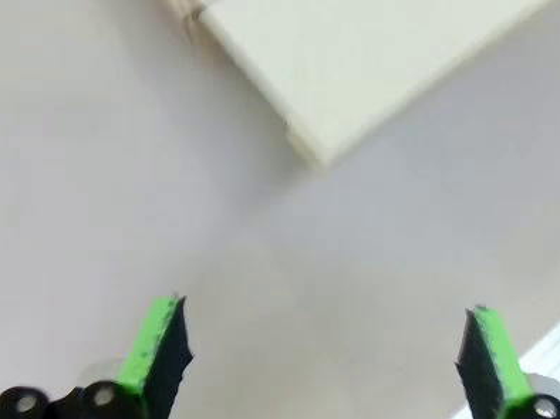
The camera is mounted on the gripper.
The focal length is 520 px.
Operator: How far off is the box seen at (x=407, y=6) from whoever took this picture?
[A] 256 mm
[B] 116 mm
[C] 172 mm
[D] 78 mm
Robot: A
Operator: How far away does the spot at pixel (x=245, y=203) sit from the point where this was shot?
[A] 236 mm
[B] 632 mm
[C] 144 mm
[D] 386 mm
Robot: D
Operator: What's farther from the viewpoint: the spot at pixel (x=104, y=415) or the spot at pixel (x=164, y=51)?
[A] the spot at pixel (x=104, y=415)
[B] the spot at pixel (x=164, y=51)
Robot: B
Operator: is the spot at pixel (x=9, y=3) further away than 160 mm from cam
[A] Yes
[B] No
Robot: A
